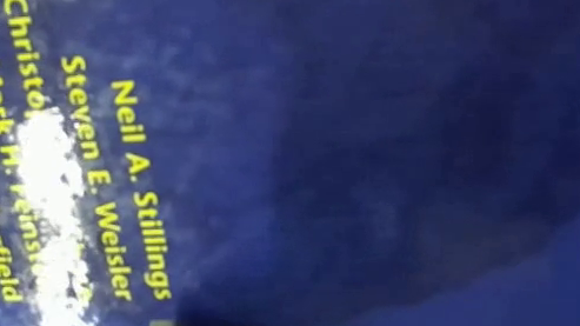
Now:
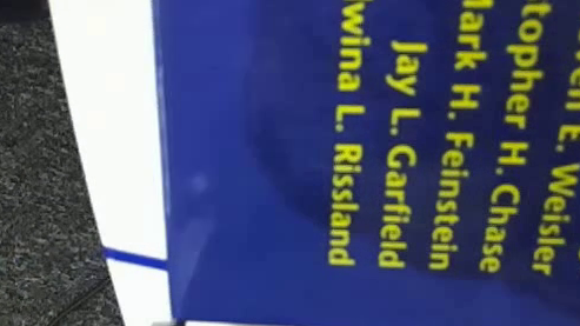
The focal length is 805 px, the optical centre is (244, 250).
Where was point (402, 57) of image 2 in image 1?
out of view
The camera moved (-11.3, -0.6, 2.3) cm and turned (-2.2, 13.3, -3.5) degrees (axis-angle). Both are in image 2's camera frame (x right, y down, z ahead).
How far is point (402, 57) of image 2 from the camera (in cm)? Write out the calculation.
Match in image 1: out of view, so can't triangulate
Depth ~ 11.9 cm
